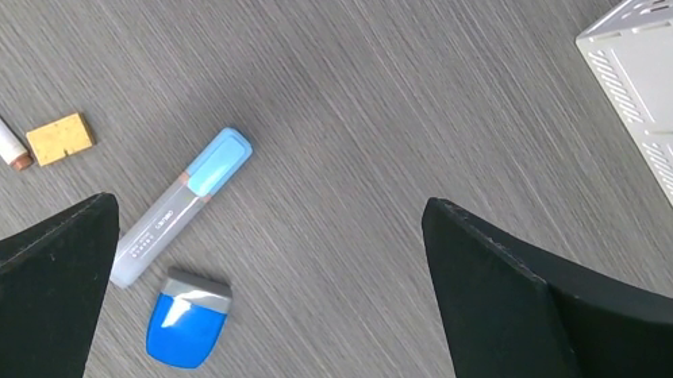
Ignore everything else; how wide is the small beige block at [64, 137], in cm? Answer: 2.0
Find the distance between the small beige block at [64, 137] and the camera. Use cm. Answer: 30.9
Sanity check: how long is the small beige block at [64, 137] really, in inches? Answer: 1.3
